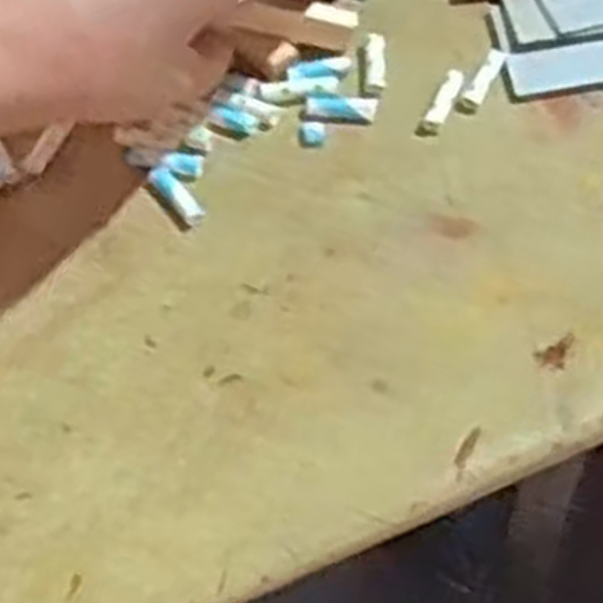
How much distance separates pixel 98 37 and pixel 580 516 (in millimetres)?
901

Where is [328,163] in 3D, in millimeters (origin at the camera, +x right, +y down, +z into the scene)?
(9, -44, 399)

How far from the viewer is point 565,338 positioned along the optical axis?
1.180ft

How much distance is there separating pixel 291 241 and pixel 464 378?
2.75 inches

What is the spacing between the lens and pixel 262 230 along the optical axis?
1.266 ft

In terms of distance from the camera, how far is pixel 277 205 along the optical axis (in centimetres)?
39.1

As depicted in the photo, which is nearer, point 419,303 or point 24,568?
point 24,568

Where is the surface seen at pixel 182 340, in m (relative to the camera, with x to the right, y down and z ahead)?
(-0.035, 0.011, 0.367)

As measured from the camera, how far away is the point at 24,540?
0.335 meters

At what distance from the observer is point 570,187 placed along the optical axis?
0.389m

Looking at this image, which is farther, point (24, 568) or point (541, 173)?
point (541, 173)

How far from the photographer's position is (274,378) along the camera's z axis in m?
0.357

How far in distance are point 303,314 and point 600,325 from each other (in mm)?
86

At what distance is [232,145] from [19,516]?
139mm

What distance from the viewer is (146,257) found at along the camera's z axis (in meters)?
0.383

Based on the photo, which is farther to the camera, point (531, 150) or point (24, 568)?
point (531, 150)

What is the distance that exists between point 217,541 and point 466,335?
0.310 ft

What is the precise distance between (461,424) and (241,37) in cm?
15.2

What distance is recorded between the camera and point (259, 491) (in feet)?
1.109

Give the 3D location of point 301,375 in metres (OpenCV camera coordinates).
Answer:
(0.000, 0.021, 0.358)

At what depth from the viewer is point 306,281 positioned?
1.231 feet
